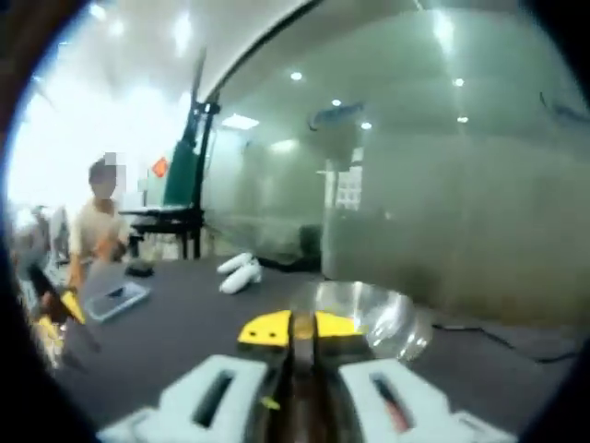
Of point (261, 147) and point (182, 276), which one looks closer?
point (182, 276)

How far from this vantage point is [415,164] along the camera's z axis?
405mm

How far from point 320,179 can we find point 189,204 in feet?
1.937

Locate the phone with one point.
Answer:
[114, 300]

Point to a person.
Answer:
[97,221]

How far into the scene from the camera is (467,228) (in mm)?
312

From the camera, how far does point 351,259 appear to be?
0.566m

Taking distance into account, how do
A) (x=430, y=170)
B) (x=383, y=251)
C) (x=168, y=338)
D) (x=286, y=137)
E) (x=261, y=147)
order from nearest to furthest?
1. (x=168, y=338)
2. (x=430, y=170)
3. (x=383, y=251)
4. (x=286, y=137)
5. (x=261, y=147)

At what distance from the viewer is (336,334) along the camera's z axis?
79 millimetres

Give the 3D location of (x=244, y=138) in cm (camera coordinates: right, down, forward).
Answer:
(-35.0, -49.9, 104.2)

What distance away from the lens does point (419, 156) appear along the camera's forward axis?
39.2 cm

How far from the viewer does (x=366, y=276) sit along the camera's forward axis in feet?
1.727

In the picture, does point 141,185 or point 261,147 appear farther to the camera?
point 141,185

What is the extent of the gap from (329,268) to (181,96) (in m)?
4.187

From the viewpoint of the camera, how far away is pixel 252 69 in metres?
1.075

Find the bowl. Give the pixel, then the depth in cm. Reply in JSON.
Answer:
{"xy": [373, 318], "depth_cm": 23.8}

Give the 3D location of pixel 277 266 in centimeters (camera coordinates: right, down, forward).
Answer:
(-8.6, 14.3, 62.0)

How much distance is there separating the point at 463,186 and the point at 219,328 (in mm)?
566

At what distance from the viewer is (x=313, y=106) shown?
0.639 metres

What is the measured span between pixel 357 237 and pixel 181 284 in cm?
50.1
